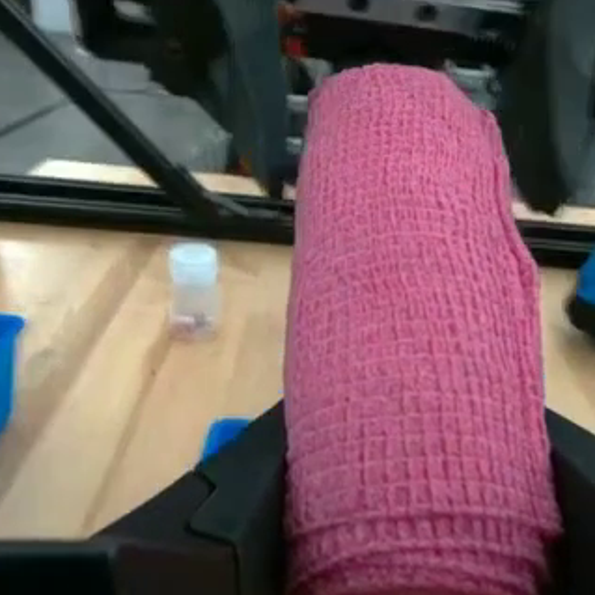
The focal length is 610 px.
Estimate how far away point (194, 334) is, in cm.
41.3
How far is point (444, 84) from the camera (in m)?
0.12
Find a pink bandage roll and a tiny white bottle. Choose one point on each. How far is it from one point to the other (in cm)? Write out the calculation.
Pink bandage roll: pixel (422, 526), depth ≈ 7.2 cm
Tiny white bottle: pixel (194, 314), depth ≈ 40.5 cm
Gap in the image plane ≈ 10.8 cm
Depth gap = 40.5 − 7.2 = 33.3 cm
Distance = √(gap in the image plane² + depth gap²) = √(10.8² + 33.3²) = 35.0 cm
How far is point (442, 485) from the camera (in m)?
0.07
